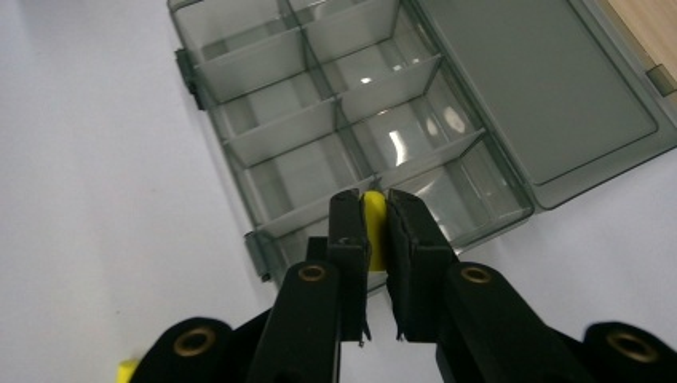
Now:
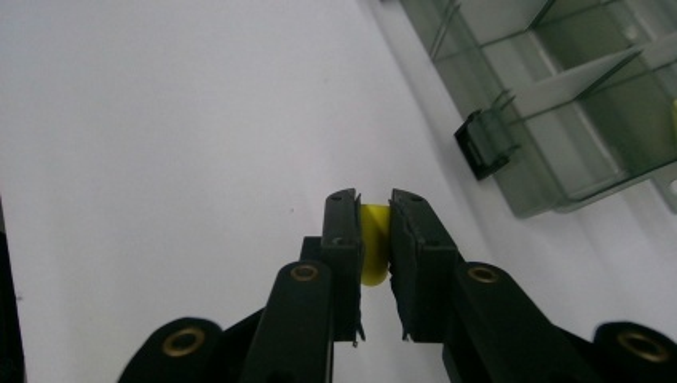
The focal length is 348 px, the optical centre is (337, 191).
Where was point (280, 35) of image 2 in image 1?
[118, 149]
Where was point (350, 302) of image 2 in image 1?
on the gripper
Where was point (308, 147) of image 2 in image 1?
[135, 254]
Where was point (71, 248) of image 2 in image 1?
out of view
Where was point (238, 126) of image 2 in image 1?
[77, 237]
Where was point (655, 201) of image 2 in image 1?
hidden
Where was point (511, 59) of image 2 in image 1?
[318, 161]
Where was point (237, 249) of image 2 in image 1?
[69, 350]
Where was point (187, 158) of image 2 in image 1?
[31, 269]
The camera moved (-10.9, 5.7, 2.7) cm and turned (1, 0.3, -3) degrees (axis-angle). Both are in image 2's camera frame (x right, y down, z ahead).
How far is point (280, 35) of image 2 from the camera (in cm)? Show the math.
In image 1: (118, 149)
Lens distortion: small
Without the rotation = (118, 149) rotated by (-1, -0.3, 3) degrees = (118, 144)
Shift in x = 118 − 280 = -162 px
Pixels from centre = 118 − 337 = -219 px
Depth = (focal length × move right − pixels from centre × move ahead) ÷ shift = (348 × (-10.9) − (-219) × 2.7) ÷ (-162) = (-3793.2 − (-591.3)) ÷ (-162) = -3201.9 ÷ (-162) = 19.8 cm
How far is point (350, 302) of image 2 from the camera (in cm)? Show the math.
In image 1: it moves with the camera, so can't triangulate
Estimated depth ≈ 7.2 cm
